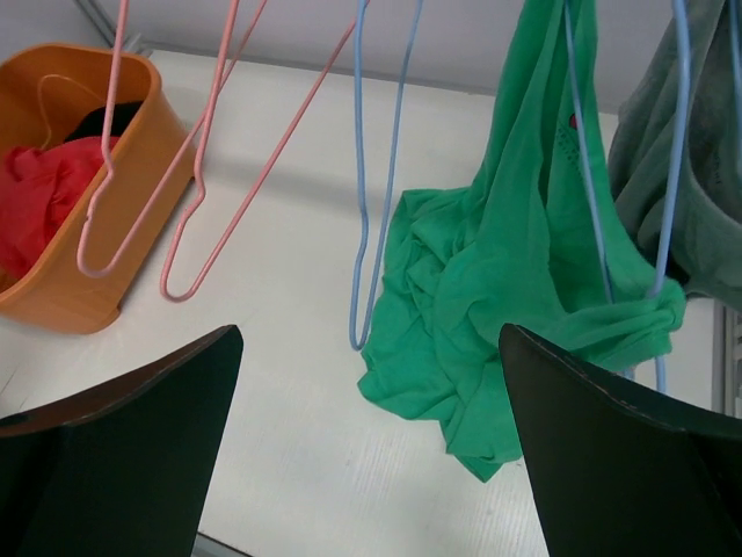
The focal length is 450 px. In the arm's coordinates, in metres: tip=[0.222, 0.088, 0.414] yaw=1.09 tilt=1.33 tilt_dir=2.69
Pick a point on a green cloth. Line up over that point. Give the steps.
Green cloth: at (490, 254)
Spot straight below the gripper: (414, 452)
Offset right in the image ≈ 0.099 m
Offset up in the image ≈ 0.203 m
Image right, in the arm's axes = (cos(yaw), sin(yaw)) = (cos(1.09), sin(1.09)) = (0.462, 0.887)
Image up, in the arm's axes = (-sin(yaw), cos(yaw)) = (-0.887, 0.462)
Move = offset right × image right + offset up × image up = 0.099 × (0.462, 0.887) + 0.203 × (-0.887, 0.462) = (-0.134, 0.182) m
New position = tip + move = (0.222, 0.088) + (-0.134, 0.182) = (0.088, 0.270) m
Distance to move = √((-0.134)² + 0.182²) = 0.226 m
Already lined up (within 0.02 m)? 0.226 ≥ 0.02, so no
